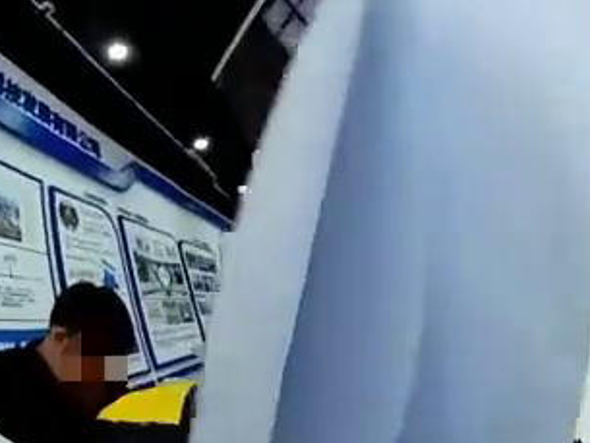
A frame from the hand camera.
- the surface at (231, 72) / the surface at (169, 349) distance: 2.30 m
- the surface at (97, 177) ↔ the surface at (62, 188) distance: 0.47 m
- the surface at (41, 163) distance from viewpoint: 1.95 m
